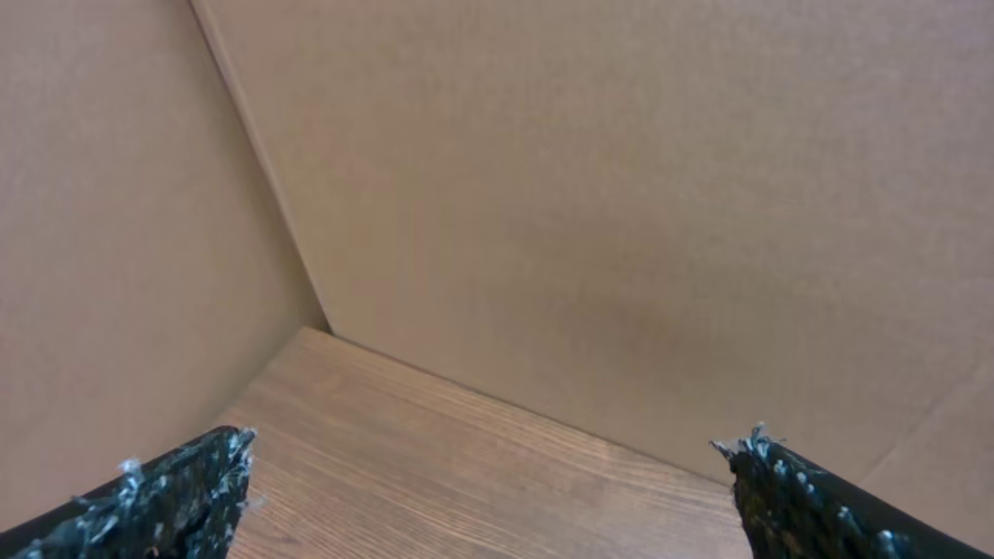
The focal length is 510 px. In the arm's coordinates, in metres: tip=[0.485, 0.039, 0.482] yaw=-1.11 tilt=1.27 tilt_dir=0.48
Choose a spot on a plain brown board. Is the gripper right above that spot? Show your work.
Plain brown board: pixel (637, 201)
Spot straight below the gripper: below the image
Gap right in the image ≈ 0.099 m
Gap up in the image ≈ 0.277 m
Image right, in the arm's axes = (cos(yaw), sin(yaw)) = (cos(-1.11), sin(-1.11)) = (0.445, -0.896)
Image up, in the arm's axes = (-sin(yaw), cos(yaw)) = (0.896, 0.445)
Move = gap right × image right + gap up × image up = 0.099 × (0.445, -0.896) + 0.277 × (0.896, 0.445) = (0.292, 0.035) m
Goal = tip + move = (0.485, 0.039) + (0.292, 0.035) = (0.777, 0.074) m
Length of the move = √(0.292² + 0.035²) = 0.294 m
Lined up (within 0.02 m)? 0.294 ≥ 0.02, so no
